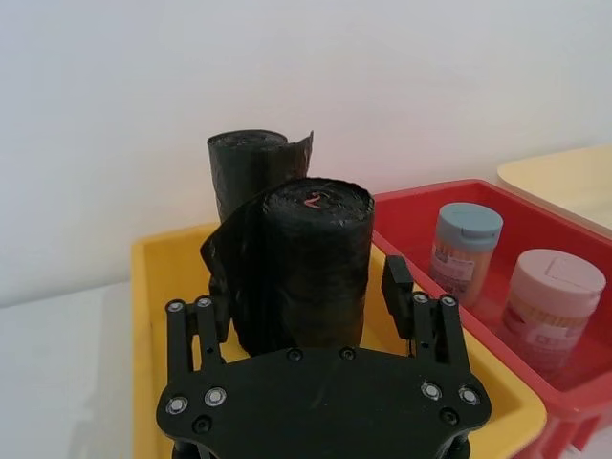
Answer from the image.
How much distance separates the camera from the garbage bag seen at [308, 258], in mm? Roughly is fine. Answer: ~139 mm
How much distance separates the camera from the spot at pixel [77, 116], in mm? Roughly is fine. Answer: ~310 mm
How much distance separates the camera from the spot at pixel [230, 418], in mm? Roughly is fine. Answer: ~95 mm
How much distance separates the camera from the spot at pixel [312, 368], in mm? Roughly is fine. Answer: ~108 mm
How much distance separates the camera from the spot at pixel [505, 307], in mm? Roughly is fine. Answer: ~269 mm
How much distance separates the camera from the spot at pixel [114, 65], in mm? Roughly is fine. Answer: ~303 mm
